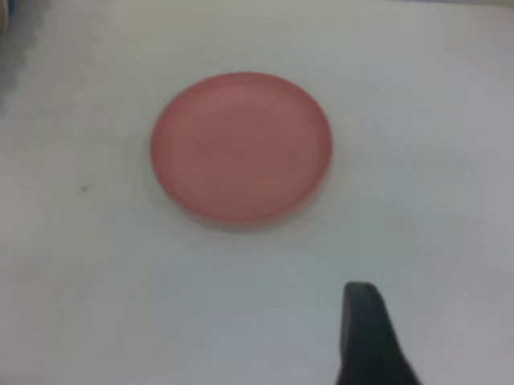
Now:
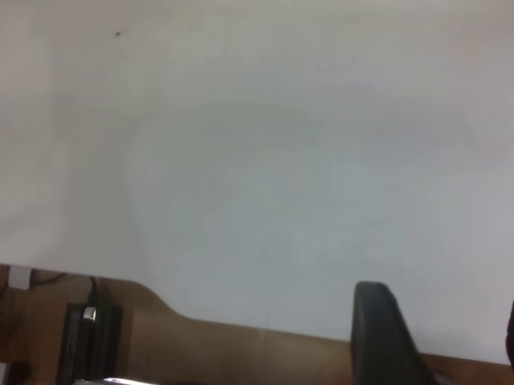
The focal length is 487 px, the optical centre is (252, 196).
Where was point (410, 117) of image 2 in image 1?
[351, 271]
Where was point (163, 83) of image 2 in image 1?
[125, 233]
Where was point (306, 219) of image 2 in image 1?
[256, 370]
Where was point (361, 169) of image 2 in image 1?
[308, 320]
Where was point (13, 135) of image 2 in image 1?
out of view
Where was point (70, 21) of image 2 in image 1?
[42, 173]
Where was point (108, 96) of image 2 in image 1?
[70, 244]
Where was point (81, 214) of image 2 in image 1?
[30, 363]
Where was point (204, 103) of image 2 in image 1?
[163, 252]
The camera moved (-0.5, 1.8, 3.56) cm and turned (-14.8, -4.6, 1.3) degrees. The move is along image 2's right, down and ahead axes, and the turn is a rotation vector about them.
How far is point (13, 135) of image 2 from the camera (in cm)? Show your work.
Match in image 1: out of view, so can't triangulate
Depth ≈ 49.4 cm
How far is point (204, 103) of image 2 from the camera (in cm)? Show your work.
Match in image 1: (163, 252)
Lens distortion: small
Corrected for the turn = (163, 252) rotated by (14.8, 4.6, -1.3) degrees = (203, 127)
Parallax in y = 127 − 103 = 24 px
Pixels from centre = 127 − 196 = -69 px
Depth = (focal length × move down − pixels from centre × move ahead) / parallax = (487 × 1.8 − (-69) × 3.56) / 24 = (876.6 − (-245.64)) / 24 = 1122.24 / 24 = 46.8 cm
